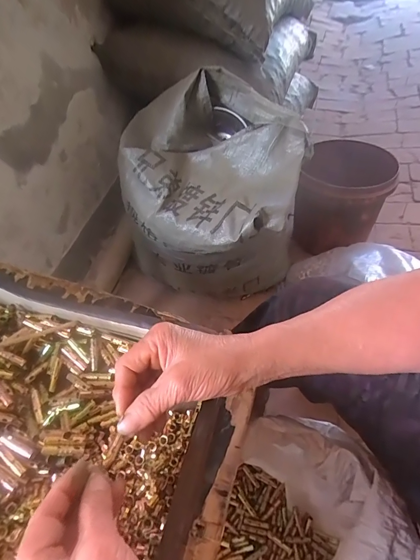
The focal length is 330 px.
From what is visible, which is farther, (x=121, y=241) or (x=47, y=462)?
(x=121, y=241)

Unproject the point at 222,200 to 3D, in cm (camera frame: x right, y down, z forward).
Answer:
(2.3, -14.6, 61.6)

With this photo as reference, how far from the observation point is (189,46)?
0.819 metres

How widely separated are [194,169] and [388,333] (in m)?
0.485

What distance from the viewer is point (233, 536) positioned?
565mm

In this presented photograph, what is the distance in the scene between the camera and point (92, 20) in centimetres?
81.9

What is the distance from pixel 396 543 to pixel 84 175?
3.101ft

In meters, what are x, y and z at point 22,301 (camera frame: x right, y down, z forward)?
(-0.240, 0.028, 0.429)

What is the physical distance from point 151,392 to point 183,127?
0.535 meters

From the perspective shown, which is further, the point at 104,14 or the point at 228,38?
the point at 104,14

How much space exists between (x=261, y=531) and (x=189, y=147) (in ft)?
2.315

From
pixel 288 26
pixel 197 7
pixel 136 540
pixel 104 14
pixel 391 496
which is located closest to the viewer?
pixel 136 540

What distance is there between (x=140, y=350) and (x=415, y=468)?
342 millimetres

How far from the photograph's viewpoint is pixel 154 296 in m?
1.089

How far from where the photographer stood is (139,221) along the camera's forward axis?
0.698 m

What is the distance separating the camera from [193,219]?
0.591 metres

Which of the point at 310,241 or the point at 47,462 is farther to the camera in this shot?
the point at 310,241

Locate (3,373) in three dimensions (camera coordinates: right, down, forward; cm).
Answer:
(-23.2, 10.5, 37.6)

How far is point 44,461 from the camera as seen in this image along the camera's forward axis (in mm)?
329

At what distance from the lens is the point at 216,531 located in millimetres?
320

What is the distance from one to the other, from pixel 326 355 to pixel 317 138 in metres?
1.550

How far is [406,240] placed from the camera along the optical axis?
42.80 inches

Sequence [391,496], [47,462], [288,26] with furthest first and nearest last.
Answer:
[288,26] > [391,496] > [47,462]
